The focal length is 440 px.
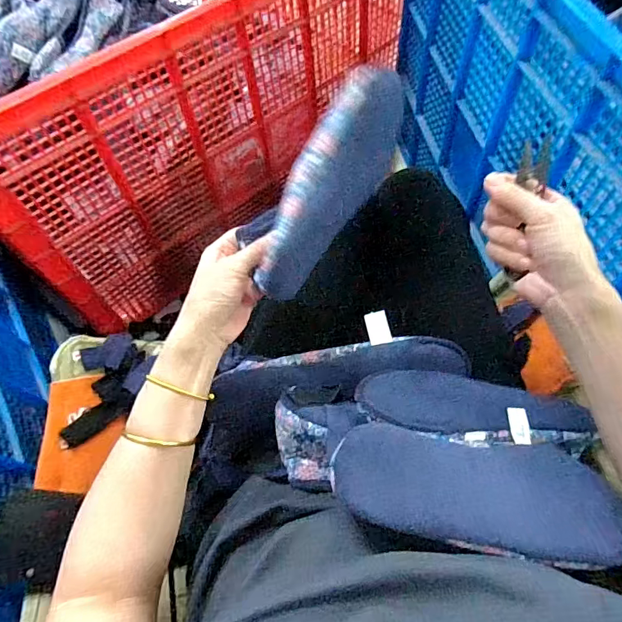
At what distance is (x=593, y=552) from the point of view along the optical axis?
0.318 metres

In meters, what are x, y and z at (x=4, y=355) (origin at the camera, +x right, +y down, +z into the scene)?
(-0.494, 0.071, 0.723)

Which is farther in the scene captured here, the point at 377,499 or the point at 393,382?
the point at 393,382

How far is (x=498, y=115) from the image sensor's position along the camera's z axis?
65.1 cm

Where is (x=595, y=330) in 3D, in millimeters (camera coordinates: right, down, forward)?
(215, 15, 331)

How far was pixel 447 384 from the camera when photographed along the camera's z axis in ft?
1.316

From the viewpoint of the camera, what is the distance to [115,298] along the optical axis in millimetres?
937

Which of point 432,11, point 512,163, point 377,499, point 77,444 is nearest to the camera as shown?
point 377,499

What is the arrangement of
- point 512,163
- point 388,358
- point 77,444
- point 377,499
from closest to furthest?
1. point 377,499
2. point 388,358
3. point 77,444
4. point 512,163

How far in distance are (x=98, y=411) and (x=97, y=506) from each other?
0.180m

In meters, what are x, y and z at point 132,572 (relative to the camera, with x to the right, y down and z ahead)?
(-0.132, 0.193, 0.328)

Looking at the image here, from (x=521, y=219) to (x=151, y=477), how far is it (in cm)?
36.0

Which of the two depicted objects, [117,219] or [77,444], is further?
[117,219]

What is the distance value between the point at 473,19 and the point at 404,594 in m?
0.773

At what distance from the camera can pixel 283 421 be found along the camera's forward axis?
380mm

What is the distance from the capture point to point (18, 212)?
0.684m

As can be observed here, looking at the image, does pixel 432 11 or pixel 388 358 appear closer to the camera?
pixel 388 358

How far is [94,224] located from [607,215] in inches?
30.62

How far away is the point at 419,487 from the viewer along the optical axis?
0.299m

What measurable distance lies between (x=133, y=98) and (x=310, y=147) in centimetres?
45.9

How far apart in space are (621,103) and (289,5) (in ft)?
2.011

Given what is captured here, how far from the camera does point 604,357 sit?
331mm

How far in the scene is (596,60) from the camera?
45.2 centimetres
